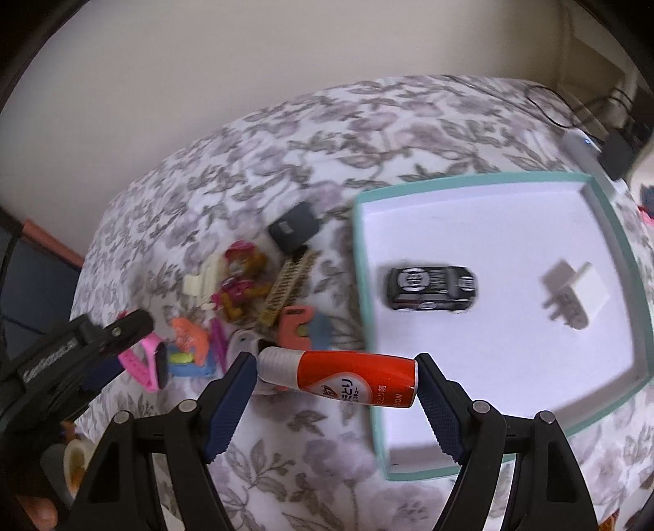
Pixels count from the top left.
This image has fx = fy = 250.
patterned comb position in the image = (288, 282)
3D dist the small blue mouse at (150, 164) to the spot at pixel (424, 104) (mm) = No small blue mouse visible
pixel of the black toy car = (431, 288)
